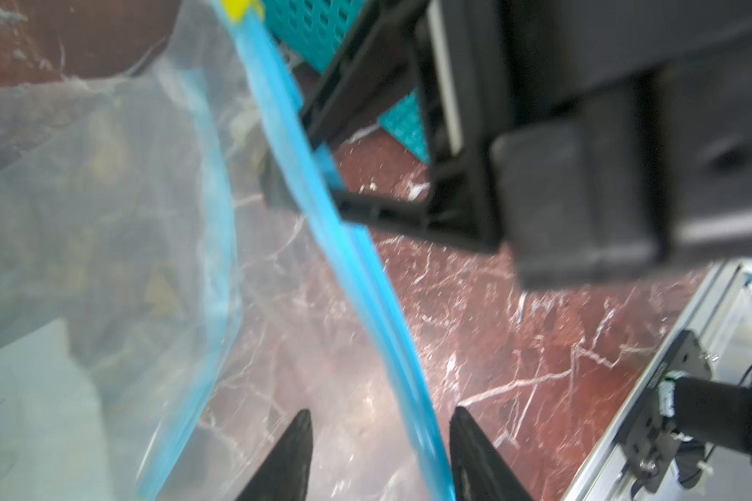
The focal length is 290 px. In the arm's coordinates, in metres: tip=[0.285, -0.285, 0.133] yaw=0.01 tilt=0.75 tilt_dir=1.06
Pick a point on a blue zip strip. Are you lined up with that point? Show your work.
Blue zip strip: at (421, 422)
Going straight down, the gripper lands at: (312, 360)
Gap right in the image ~ 0.014 m
Gap up in the image ~ -0.002 m
Image right, in the arm's axes = (cos(yaw), sin(yaw)) = (cos(0.01), sin(0.01)) = (1.000, 0.010)
Image up, in the arm's axes = (-sin(yaw), cos(yaw)) = (-0.010, 1.000)
Move = gap right * image right + gap up * image up = 0.014 * (1.000, 0.010) + (-0.002) * (-0.010, 1.000) = (0.014, -0.002) m
Target = tip + move = (0.285, -0.285) + (0.014, -0.002) = (0.299, -0.287) m
Length of the move = sqrt(0.014**2 + (-0.002)**2) = 0.014 m
Lined up (within 0.02 m)? 0.014 < 0.02, so yes
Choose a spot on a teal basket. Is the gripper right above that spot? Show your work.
Teal basket: at (312, 24)
Going straight down, the gripper lands at: (312, 360)
Gap right in the image ~ -0.018 m
Gap up in the image ~ 0.190 m
Image right, in the arm's axes = (cos(yaw), sin(yaw)) = (cos(0.01), sin(0.01)) = (1.000, 0.010)
Image up, in the arm's axes = (-sin(yaw), cos(yaw)) = (-0.010, 1.000)
Move = gap right * image right + gap up * image up = -0.018 * (1.000, 0.010) + 0.190 * (-0.010, 1.000) = (-0.020, 0.190) m
Target = tip + move = (0.285, -0.285) + (-0.020, 0.190) = (0.265, -0.095) m
Length of the move = sqrt((-0.020)**2 + 0.190**2) = 0.191 m
Lined up (within 0.02 m)? 0.191 >= 0.02, so no
